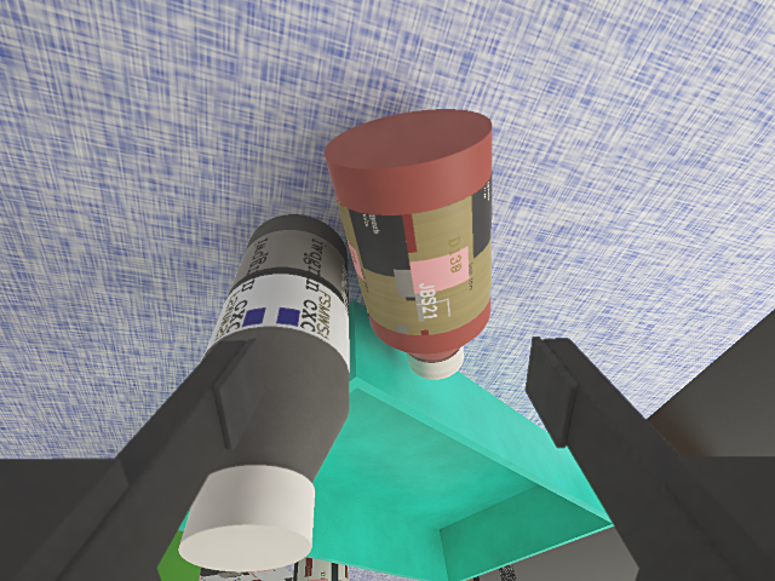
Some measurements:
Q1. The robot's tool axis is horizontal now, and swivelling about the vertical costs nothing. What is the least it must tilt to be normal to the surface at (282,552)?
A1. roughly 90 deg

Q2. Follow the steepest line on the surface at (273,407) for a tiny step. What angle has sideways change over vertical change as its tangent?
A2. roughly 25 deg

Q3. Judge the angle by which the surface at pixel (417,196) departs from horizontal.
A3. roughly 3 deg

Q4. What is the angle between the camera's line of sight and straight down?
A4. roughly 38 deg

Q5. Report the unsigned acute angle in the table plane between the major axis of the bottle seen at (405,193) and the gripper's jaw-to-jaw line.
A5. roughly 81 deg

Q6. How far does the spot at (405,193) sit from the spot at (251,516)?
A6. roughly 9 centimetres

